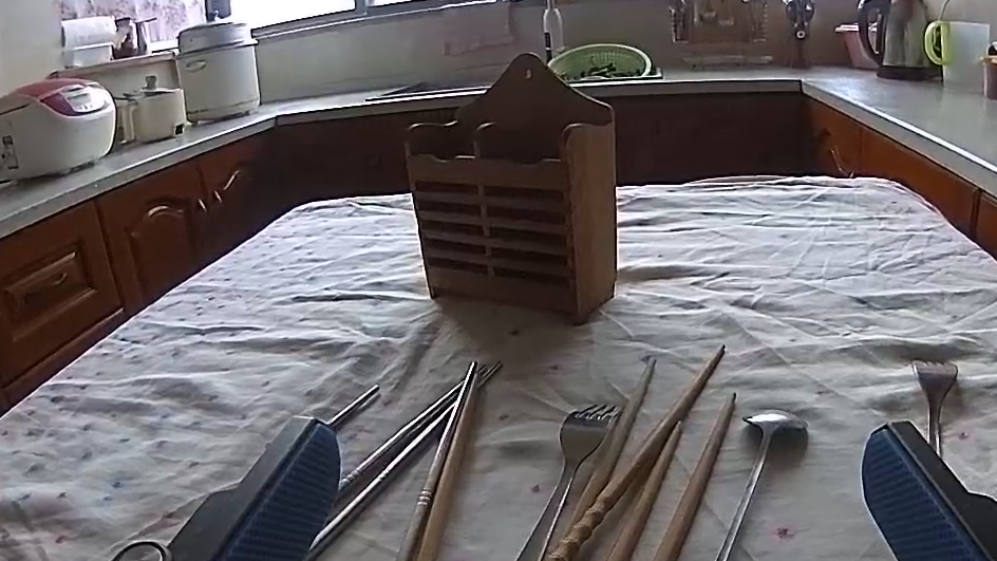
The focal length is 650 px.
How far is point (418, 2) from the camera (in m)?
2.250
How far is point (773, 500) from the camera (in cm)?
26.8
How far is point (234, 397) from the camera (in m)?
0.367
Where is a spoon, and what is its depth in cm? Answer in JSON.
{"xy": [732, 543], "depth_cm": 24.4}
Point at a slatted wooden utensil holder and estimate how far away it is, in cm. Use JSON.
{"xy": [518, 216], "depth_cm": 45.7}
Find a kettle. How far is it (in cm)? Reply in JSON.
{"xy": [896, 36], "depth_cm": 150.7}
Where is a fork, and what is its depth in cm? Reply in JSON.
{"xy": [558, 506], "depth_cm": 27.5}
